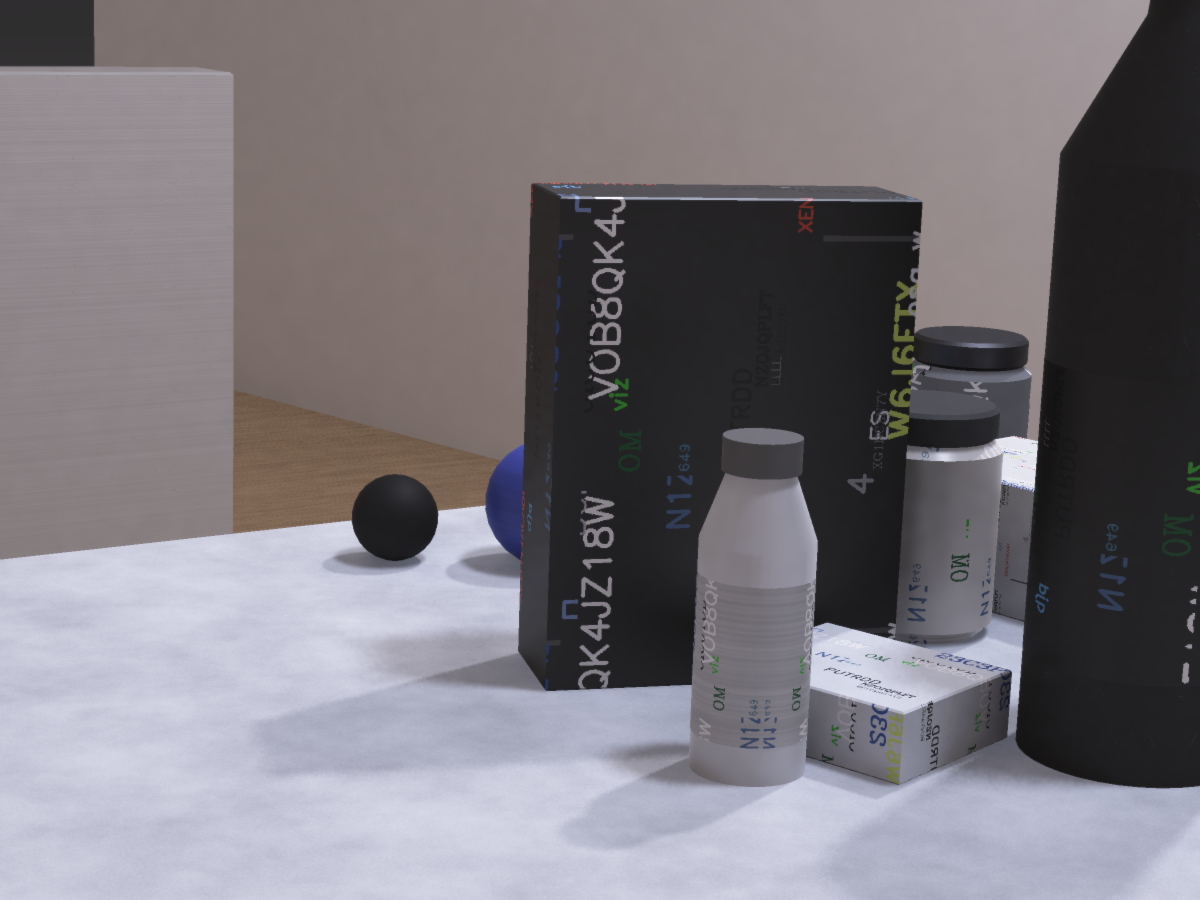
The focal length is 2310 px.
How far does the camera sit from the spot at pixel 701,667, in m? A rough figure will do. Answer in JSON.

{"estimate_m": 0.9}

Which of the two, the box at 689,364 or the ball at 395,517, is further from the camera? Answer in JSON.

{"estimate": "ball"}

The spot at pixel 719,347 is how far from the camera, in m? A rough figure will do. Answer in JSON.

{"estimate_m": 0.9}

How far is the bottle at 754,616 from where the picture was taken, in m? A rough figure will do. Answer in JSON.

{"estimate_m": 0.8}

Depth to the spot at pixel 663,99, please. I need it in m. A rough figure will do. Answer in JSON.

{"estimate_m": 4.5}

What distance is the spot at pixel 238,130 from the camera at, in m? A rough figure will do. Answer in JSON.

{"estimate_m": 5.5}

